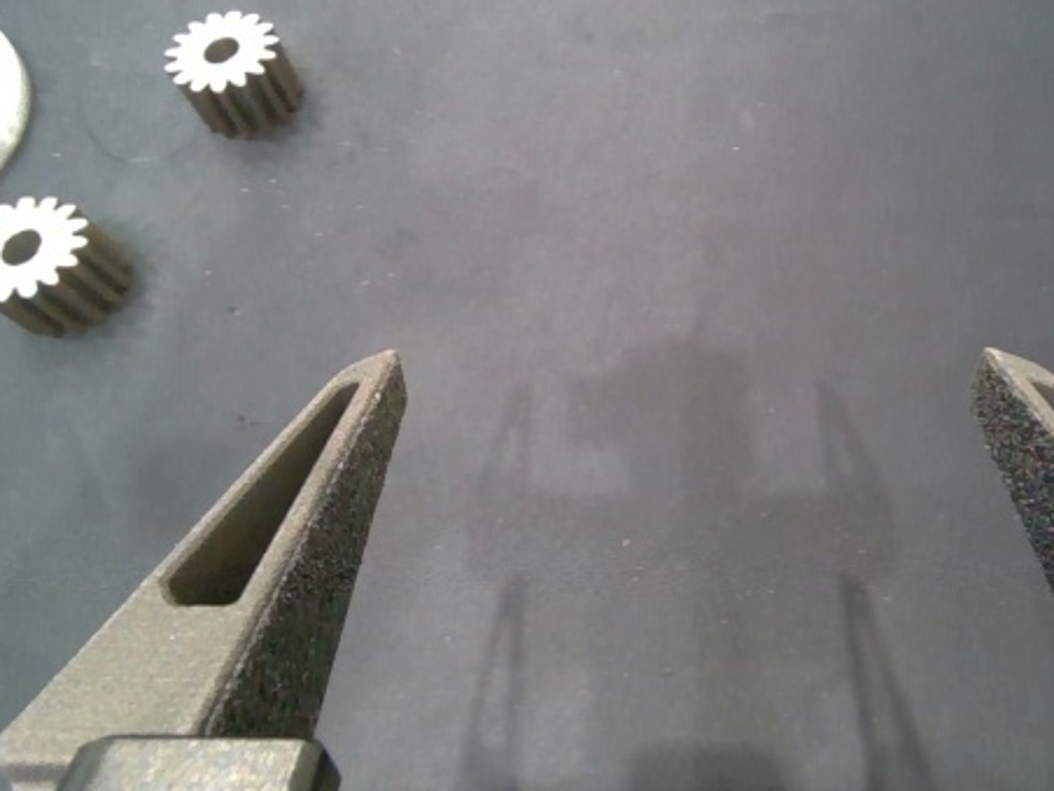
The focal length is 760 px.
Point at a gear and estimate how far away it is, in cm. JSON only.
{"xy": [232, 71], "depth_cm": 28.2}
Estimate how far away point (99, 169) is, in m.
0.298
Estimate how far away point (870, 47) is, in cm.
30.8
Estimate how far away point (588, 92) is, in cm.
30.4
